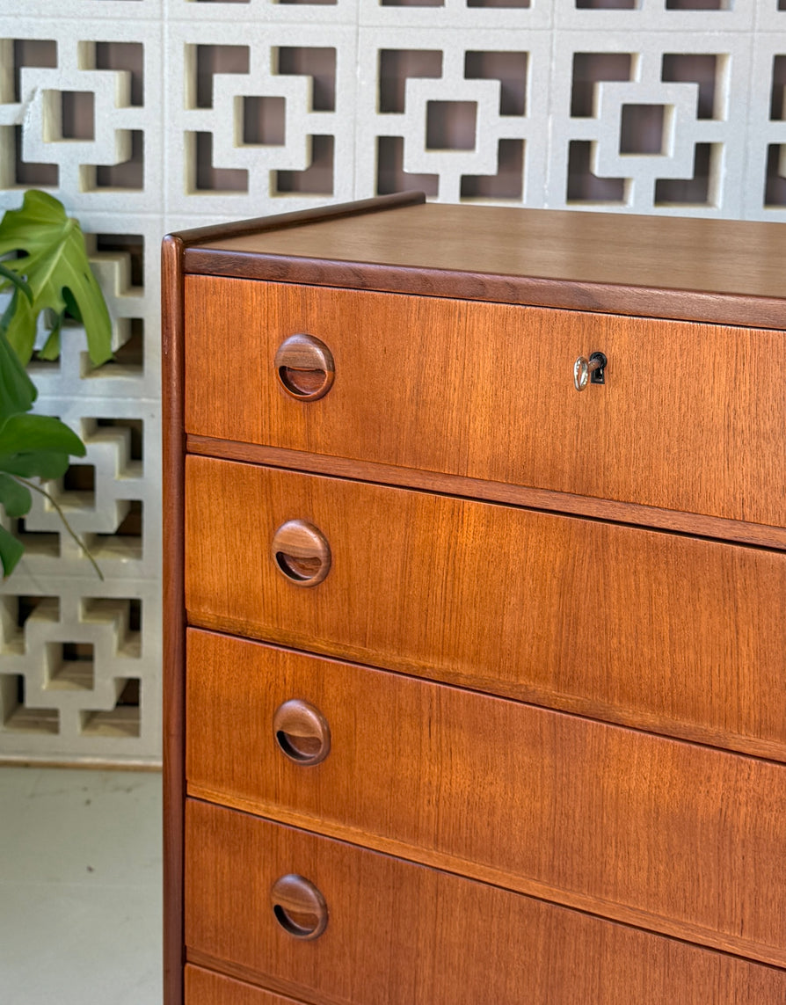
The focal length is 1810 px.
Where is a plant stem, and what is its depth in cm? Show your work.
Location: (63, 522)
Edges: (18, 475), (103, 581)
Span in pixels = √((103 − 18)² + (581 − 475)²) = 136 px
Physical span ≈ 17.9 cm
Distance = focal length × physical span ÷ span in pixels = 1810 × 17.9 ÷ 136 = 238.2 cm
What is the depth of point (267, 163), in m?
2.374
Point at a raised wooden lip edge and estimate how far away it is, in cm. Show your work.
Location: (295, 217)
Edges: (169, 236), (425, 195)
Span in pixels = √((425 − 169)² + (236 − 195)²) = 259 px
Physical span ≈ 25.9 cm
Distance = focal length × physical span ÷ span in pixels = 1810 × 25.9 ÷ 259 = 181.0 cm
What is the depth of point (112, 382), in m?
2.468
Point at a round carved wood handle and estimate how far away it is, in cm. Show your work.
Location: (301, 553)
Edges: (285, 524), (317, 582)
Span in pixels = √((317 − 285)² + (582 − 524)²) = 66 px
Physical span ≈ 6.3 cm
Distance = focal length × physical span ÷ span in pixels = 1810 × 6.3 ÷ 66 = 172.8 cm
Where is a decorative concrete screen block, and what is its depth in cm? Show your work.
Location: (650, 123)
Edges: (553, 123), (744, 123)
Span in pixels = 744 − 553 = 191 px
Physical span ≈ 24.4 cm
Distance = focal length × physical span ÷ span in pixels = 1810 × 24.4 ÷ 191 = 231.2 cm
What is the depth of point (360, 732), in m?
1.708
